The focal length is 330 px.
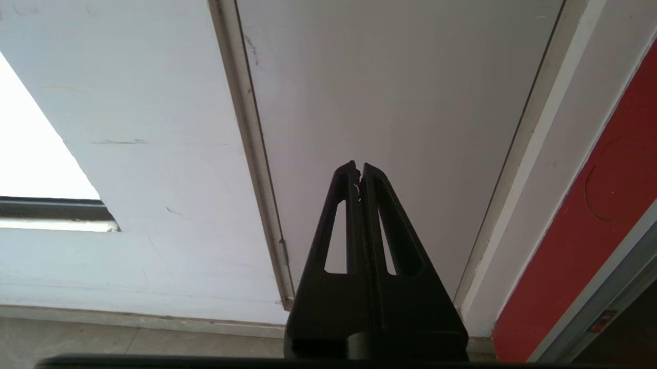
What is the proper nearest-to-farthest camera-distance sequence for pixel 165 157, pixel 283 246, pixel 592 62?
pixel 592 62, pixel 165 157, pixel 283 246

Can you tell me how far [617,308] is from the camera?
597 millimetres

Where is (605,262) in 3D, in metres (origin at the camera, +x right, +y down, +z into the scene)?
(0.458, 0.126, 0.551)

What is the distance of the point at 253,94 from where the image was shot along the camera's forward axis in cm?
63.1

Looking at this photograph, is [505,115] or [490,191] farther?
[490,191]

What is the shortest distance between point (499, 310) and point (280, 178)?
0.72 meters

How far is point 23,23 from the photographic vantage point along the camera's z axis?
54.2cm

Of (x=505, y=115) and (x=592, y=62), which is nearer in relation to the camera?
(x=592, y=62)

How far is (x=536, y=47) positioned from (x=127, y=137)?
30.05 inches

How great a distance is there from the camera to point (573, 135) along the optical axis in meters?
0.58

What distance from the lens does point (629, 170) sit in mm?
512

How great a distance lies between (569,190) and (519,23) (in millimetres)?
342

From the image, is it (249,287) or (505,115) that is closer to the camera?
(505,115)

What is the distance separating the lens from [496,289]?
0.89 m

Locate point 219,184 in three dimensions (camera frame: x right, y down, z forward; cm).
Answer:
(-24.4, -0.6, 73.6)

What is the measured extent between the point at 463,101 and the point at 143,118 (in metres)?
0.60

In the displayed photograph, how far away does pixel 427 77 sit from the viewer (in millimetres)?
580

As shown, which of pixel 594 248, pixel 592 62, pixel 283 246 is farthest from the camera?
pixel 283 246

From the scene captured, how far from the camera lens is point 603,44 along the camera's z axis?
1.611 ft

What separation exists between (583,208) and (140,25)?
0.83 meters

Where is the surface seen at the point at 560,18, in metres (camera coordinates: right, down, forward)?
(0.352, -0.258, 0.508)

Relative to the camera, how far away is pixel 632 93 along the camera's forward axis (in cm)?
51.2

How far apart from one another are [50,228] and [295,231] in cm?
67.2
